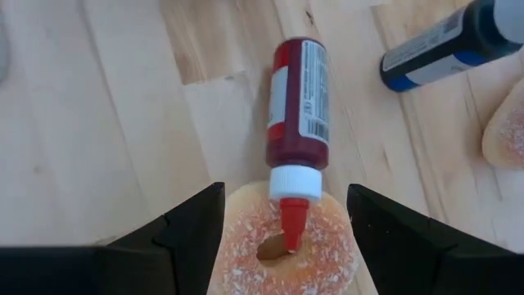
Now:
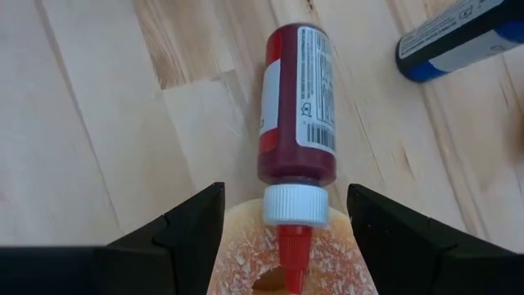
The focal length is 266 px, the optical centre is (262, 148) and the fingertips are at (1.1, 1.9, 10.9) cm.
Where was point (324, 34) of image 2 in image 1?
[323, 47]
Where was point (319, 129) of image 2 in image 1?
[317, 124]
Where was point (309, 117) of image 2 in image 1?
[309, 114]
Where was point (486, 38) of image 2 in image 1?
[448, 60]
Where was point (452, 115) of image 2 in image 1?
[424, 120]
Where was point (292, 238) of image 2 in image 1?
[292, 208]
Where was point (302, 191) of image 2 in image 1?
[301, 171]
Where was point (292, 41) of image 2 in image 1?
[297, 52]
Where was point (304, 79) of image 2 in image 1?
[307, 83]
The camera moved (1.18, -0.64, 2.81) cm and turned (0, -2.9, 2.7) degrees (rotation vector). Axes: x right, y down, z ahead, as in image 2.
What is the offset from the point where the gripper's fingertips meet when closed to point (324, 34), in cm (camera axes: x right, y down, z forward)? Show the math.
In image 1: (323, 47)
Lens distortion: small
With the camera's turn undone = (323, 47) rotated by (0, 2.9, -2.7) degrees = (332, 43)
Shift in y = 43 - 34 = 9 px, too small to triangulate
Estimated depth: about 13.2 cm
Right of the camera = (x - centre x) * depth / focal length = (324 - 262) * 13.2 / 266 = 3.1 cm
Down from the camera = (y - centre y) * depth / focal length = (34 - 148) * 13.2 / 266 = -5.7 cm
From the fingertips = (right, down, depth) - fingertips = (3.1, -5.7, 13.2) - (1.1, 1.9, 10.9) = (2.0, -7.6, 2.3) cm
Would closing now pinch that exact spot? no
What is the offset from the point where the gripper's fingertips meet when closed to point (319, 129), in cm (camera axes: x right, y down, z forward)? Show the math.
In image 1: (317, 124)
Lens distortion: small
With the camera's turn undone = (317, 124) rotated by (0, 2.9, -2.7) degrees = (330, 121)
Shift in x = 330 - 319 = 11 px
Pixels from centre = 330 - 262 = 68 px
Depth = (focal length * move right - pixels from centre * move ahead) / shift = (266 * 1.18 - 68 * 2.81) / 11 = (313.88 - 191.08) / 11 = 122.8 / 11 = 11.2 cm
Right of the camera = (x - centre x) * depth / focal length = (319 - 262) * 11.2 / 266 = 2.4 cm
Down from the camera = (y - centre y) * depth / focal length = (129 - 148) * 11.2 / 266 = -0.8 cm
From the fingertips = (right, down, depth) - fingertips = (2.4, -0.8, 11.2) - (1.1, 1.9, 10.9) = (1.3, -2.7, 0.3) cm
Would closing now pinch that exact spot? no
